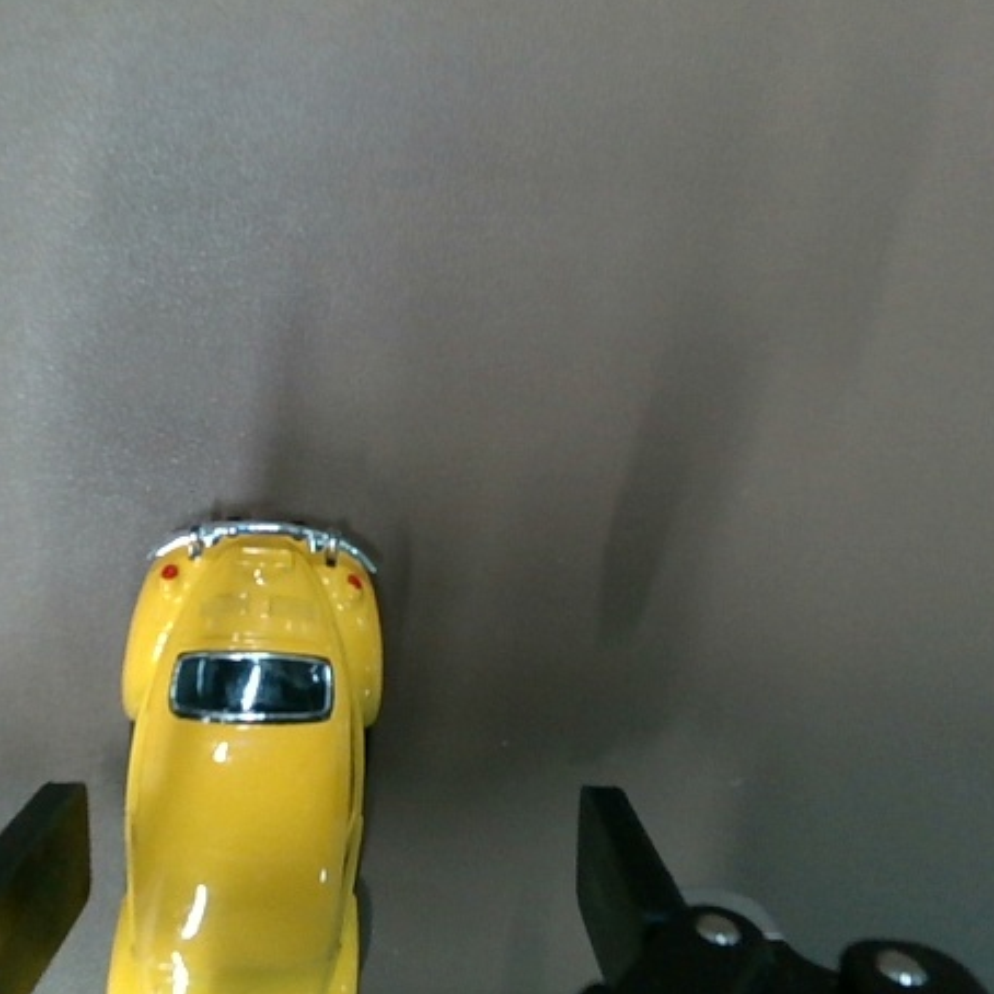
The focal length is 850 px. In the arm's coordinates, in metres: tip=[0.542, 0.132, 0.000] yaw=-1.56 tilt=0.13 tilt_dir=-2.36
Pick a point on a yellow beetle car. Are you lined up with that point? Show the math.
Yellow beetle car: pixel (255, 646)
Where the gripper would land: (336, 807)
Gap right in the picture ≈ -0.013 m
Gap up in the picture ≈ 0.042 m
Picture right, in the arm's axes = (cos(yaw), sin(yaw)) = (cos(-1.56), sin(-1.56)) = (0.011, -1.000)
Picture up, in the arm's axes = (-sin(yaw), cos(yaw)) = (1.000, 0.011)
Move = gap right × picture right + gap up × picture up = -0.013 × (0.011, -1.000) + 0.042 × (1.000, 0.011) = (0.042, 0.013) m
Target = tip + move = (0.542, 0.132) + (0.042, 0.013) = (0.584, 0.145) m
Length of the move = √(0.042² + 0.013²) = 0.044 m
Lined up (within 0.02 m)? 0.044 ≥ 0.02, so no
